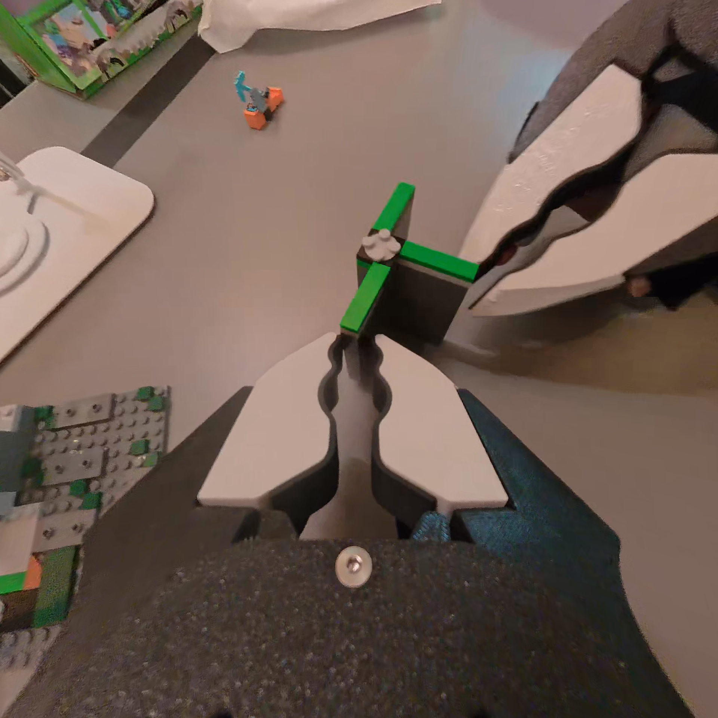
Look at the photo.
Determine whether the surface at [704, 186] is positioned at a distance of less than 4 centimetres from the camera.
a) Yes b) No
b

Determine whether the surface at [278, 28] is positioned at a distance of less than 20 centimetres from the camera.
a) No b) Yes
a

Determine whether the surface at [429, 347] is positioned at a distance of less than 8 centimetres from the camera.
a) No b) Yes
a

Determine whether the surface at [299, 512] is positioned at a distance of less than 16 centimetres from the camera.
a) Yes b) No
a

Determine whether the surface at [625, 253] is positioned at a distance of less than 20 centimetres from the camera.
a) Yes b) No
a

Determine whether the surface at [523, 136] is positioned at a distance of less than 6 centimetres from the camera.
a) No b) Yes
a

In this picture, how far from the camera is the surface at [510, 505]?
a) 6 centimetres b) 13 centimetres c) 3 centimetres
a

